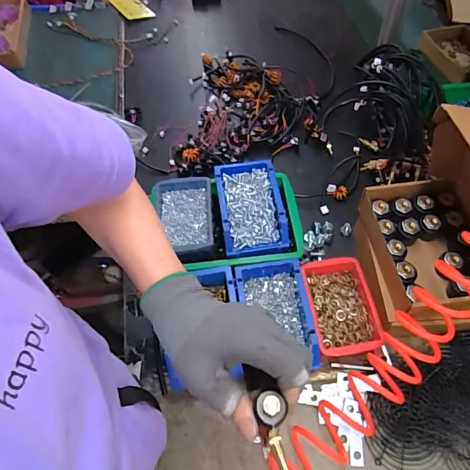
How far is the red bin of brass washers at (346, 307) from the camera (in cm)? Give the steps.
Edges: (333, 257), (356, 355)
Physical size ≈ 15.8 cm
Size in pixels = √((356 - 333)² + (355 - 257)²) = 101 px
Focal length ≈ 390 px
Distance = focal length · physical size / size in pixels = 390 · 15.8 / 101 = 61.0 cm
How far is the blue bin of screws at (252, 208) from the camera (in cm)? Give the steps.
Edges: (246, 162), (259, 255)
Physical size ≈ 15.6 cm
Size in pixels = √((259 - 246)² + (255 - 162)²) = 94 px
Distance = focal length · physical size / size in pixels = 390 · 15.6 / 94 = 64.7 cm
